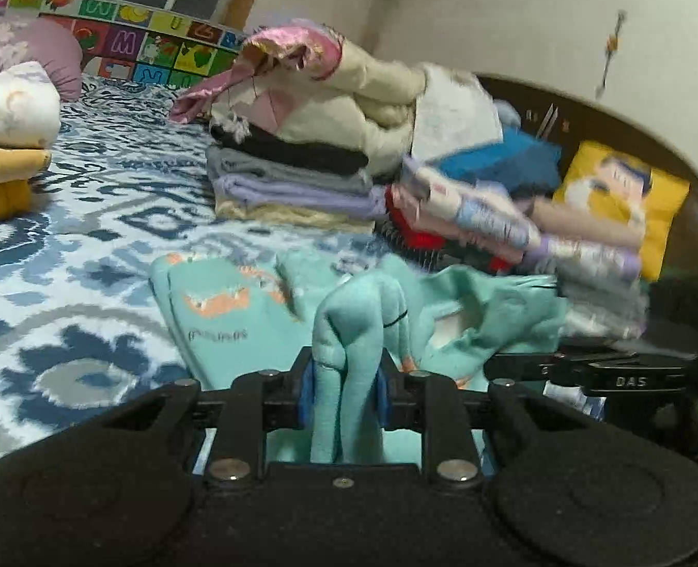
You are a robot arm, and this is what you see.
Report the depth value at the blue-and-white patterned bedspread seen at <31, 297>. Report lengths in millimetres. Tell me briefly.
The camera is 202 mm from the blue-and-white patterned bedspread seen at <31, 297>.
From the camera, how far is the surface at <99, 17>? Report lengths in millimetres. Tell me briefly.
Close to 1031 mm.
Compare the depth of the surface at <518, 93> and the surface at <108, 270>. Which is farther? Tell me briefly.
It would be the surface at <518, 93>.
Judging by depth only, is the surface at <630, 82> nearer to the viewer than the surface at <610, 363>?
No
What is the distance between the blue-and-white patterned bedspread seen at <31, 297> and the surface at <518, 93>, measured point to point? Report lengths in millimetres. Tell me briefly.
Best guess: 1527 mm.
